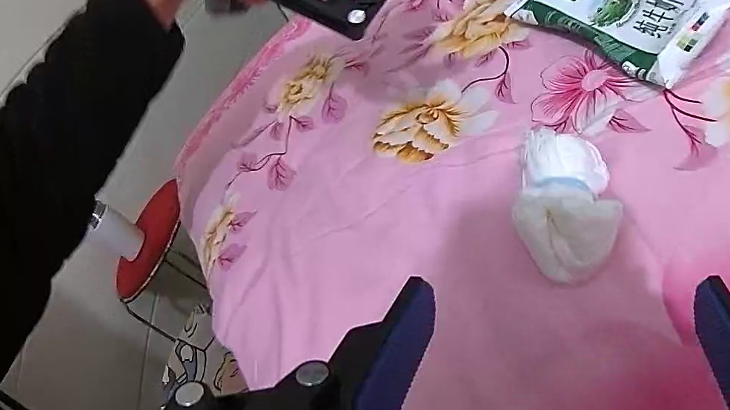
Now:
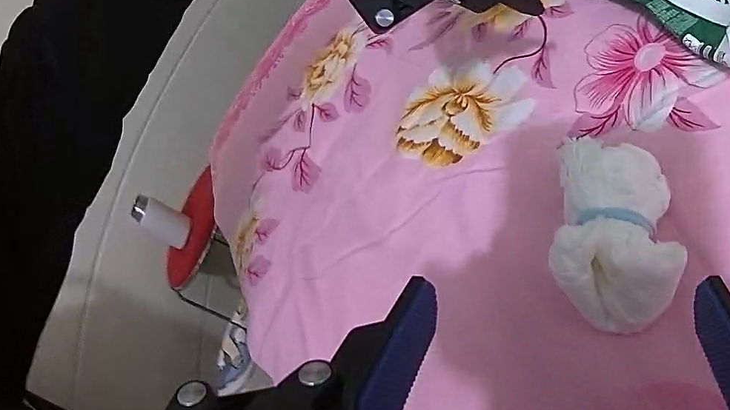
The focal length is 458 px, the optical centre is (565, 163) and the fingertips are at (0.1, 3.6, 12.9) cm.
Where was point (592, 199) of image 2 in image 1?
[547, 171]
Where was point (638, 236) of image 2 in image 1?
[584, 196]
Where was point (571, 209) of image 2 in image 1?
[530, 179]
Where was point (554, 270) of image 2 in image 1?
[515, 219]
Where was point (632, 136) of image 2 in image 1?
[578, 138]
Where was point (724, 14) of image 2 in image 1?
[656, 45]
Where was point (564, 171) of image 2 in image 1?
[524, 153]
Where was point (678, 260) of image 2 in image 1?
[616, 212]
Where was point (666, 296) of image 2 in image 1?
[607, 240]
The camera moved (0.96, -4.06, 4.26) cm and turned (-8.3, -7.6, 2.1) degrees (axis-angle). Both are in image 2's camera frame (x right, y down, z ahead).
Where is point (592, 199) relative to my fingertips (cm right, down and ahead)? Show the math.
Match in image 1: (547, 171)
Lens distortion: small
Without the rotation = (547, 171) rotated by (8.3, 7.6, -2.1) degrees = (607, 104)
Disparity in y = 104 - 199 = -95 px
Pixels from centre = 104 - 163 = -59 px
Depth = (focal length · move down - pixels from centre · move ahead) / disparity = (458 · (-4.06) - (-59) · 4.26) / (-95) = (-1859.48 - (-251.34)) / (-95) = -1608.14 / (-95) = 16.9 cm
Right of the camera = (x - centre x) · depth / focal length = (592 - 565) · 16.9 / 458 = 1.0 cm
Down from the camera = (y - centre y) · depth / focal length = (199 - 163) · 16.9 / 458 = 1.3 cm
Offset = (right, down, depth) - fingertips = (1.0, 1.3, 16.9) - (0.1, 3.6, 12.9) = (0.9, -2.3, 4.0) cm
Would closing now pinch that exact spot? no
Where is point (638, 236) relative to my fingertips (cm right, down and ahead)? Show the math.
Match in image 1: (584, 196)
Lens distortion: small
Without the rotation = (584, 196) rotated by (8.3, 7.6, -2.1) degrees = (646, 128)
Disparity in y = 128 - 236 = -108 px
Pixels from centre = 128 - 163 = -35 px
Depth = (focal length · move down - pixels from centre · move ahead) / disparity = (458 · (-4.06) - (-35) · 4.26) / (-108) = (-1859.48 - (-149.1)) / (-108) = -1710.38 / (-108) = 15.8 cm
Right of the camera = (x - centre x) · depth / focal length = (638 - 565) · 15.8 / 458 = 2.5 cm
Down from the camera = (y - centre y) · depth / focal length = (236 - 163) · 15.8 / 458 = 2.5 cm
Offset = (right, down, depth) - fingertips = (2.5, 2.5, 15.8) - (0.1, 3.6, 12.9) = (2.4, -1.1, 2.9) cm
Would closing now pinch that exact spot? no
